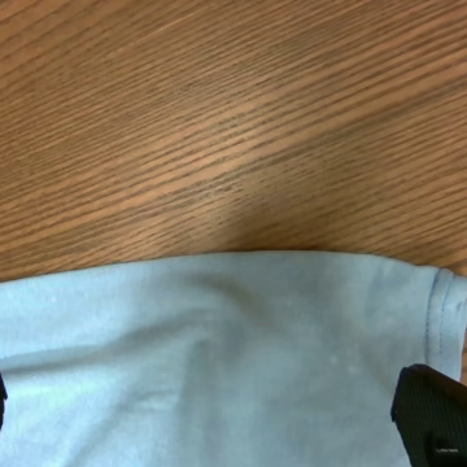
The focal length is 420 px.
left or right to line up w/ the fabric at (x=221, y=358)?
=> right
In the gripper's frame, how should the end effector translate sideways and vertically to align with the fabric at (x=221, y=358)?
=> 1.1 centimeters right, 8.4 centimeters down
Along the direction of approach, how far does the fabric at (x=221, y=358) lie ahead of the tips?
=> 10.5 centimeters
